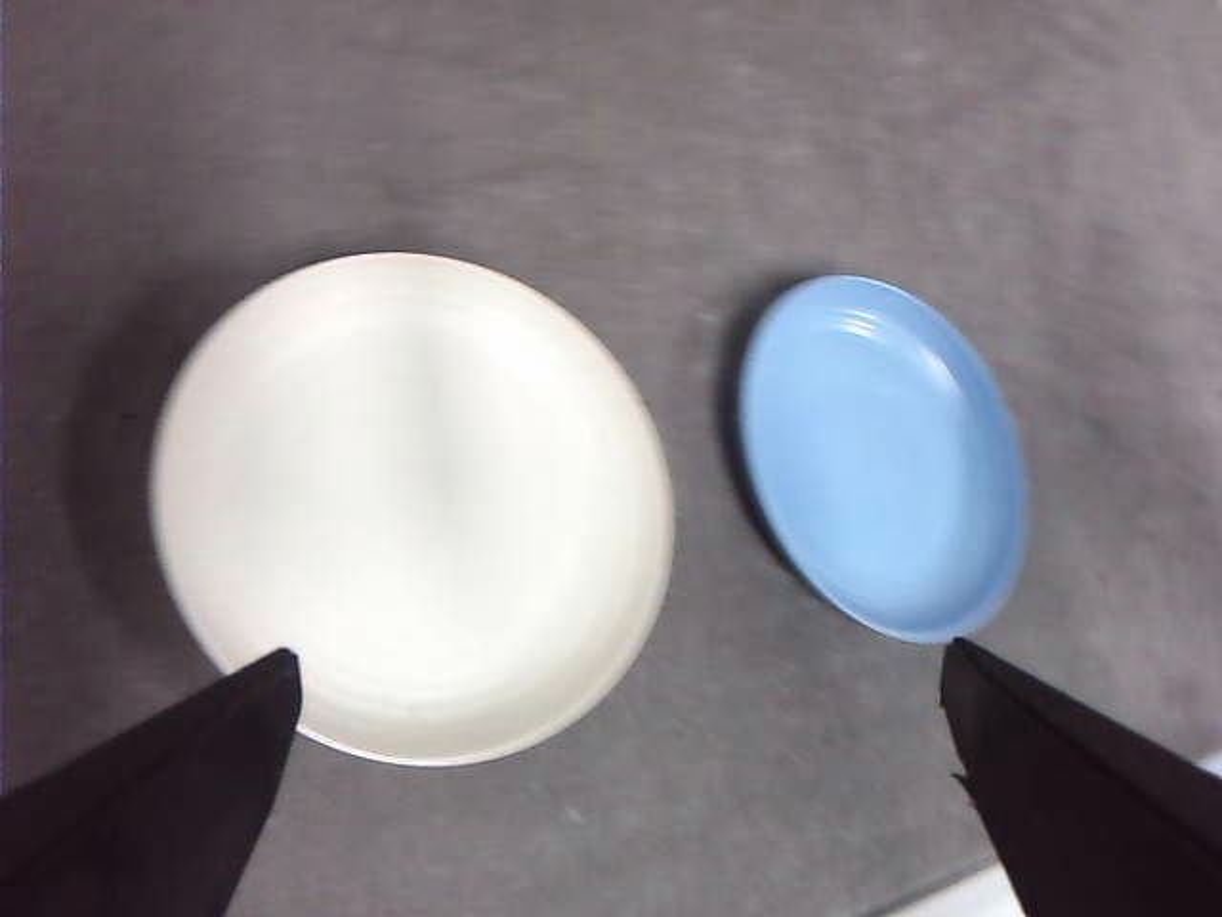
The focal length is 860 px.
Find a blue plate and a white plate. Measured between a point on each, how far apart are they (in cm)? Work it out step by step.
Blue plate: at (883, 457), depth: about 48.9 cm
White plate: at (411, 505), depth: about 35.6 cm
Offset across the image: about 23.4 cm
Depth offset = 48.9 - 35.6 = 13.3 cm
Straight-line distance = sqrt(offset across the image^2 + depth offset^2) = sqrt(23.4^2 + 13.3^2) = 26.9 cm
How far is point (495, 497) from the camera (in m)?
0.37
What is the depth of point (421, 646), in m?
0.34
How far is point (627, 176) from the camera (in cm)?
45.8
